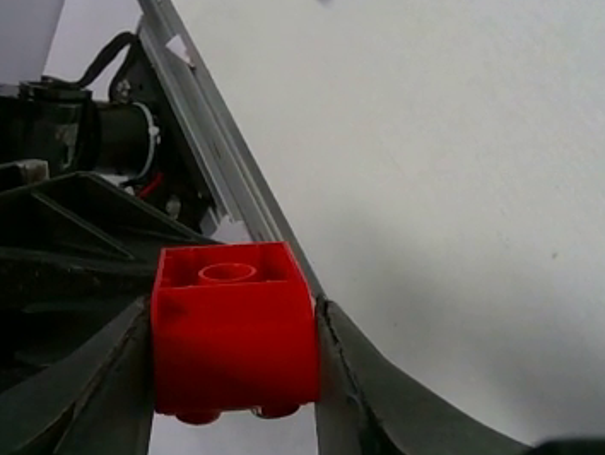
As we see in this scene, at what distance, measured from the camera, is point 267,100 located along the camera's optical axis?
0.46 m

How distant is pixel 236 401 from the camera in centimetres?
13.3

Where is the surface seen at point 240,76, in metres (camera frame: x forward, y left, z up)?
(0.490, 0.046, 0.110)

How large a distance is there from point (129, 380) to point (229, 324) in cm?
2.8

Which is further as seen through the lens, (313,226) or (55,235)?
(313,226)

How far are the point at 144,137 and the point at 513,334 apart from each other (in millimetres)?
350

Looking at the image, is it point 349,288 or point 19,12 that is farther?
point 19,12

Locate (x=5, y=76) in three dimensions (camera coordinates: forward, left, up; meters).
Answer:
(0.822, 0.373, 0.190)

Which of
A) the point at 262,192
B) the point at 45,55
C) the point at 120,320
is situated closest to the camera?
the point at 120,320

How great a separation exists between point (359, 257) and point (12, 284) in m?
0.24

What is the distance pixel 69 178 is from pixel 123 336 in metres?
0.12

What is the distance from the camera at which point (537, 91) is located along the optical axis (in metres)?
0.30

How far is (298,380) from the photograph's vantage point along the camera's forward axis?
0.13 m

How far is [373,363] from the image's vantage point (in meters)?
0.10

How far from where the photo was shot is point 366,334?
38.6cm

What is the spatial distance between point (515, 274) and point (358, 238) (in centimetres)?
10.6

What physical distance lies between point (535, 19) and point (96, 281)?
0.750 feet

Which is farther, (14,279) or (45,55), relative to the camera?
(45,55)

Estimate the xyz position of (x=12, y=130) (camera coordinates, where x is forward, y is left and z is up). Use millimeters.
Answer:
(470, 208, 69)

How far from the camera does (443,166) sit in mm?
343

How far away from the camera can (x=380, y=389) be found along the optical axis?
9.3 centimetres

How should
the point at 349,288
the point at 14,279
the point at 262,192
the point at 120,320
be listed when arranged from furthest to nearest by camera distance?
the point at 262,192, the point at 349,288, the point at 14,279, the point at 120,320

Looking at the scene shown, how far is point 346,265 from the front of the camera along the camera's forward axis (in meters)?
0.40
